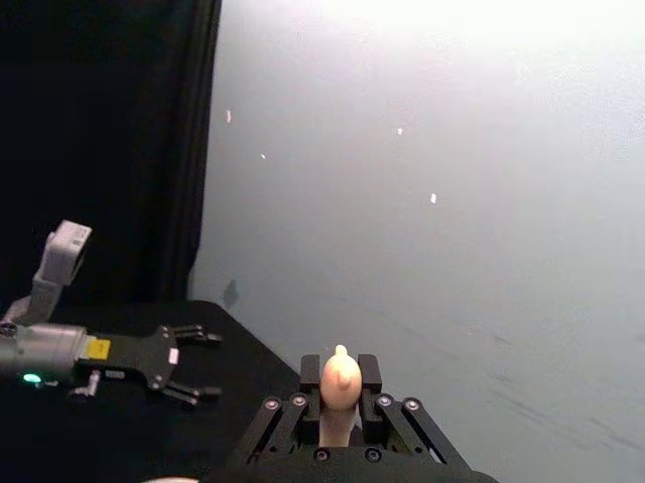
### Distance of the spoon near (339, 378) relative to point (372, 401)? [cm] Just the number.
1.4

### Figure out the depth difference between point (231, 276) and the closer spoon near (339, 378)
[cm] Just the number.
78.8

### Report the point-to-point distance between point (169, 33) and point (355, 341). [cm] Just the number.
83.4

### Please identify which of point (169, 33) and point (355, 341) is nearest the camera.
point (355, 341)

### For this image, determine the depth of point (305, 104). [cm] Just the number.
72.9

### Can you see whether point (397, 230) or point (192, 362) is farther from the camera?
point (192, 362)

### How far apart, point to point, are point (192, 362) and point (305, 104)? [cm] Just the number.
50.6

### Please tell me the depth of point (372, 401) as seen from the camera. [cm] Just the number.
13.9

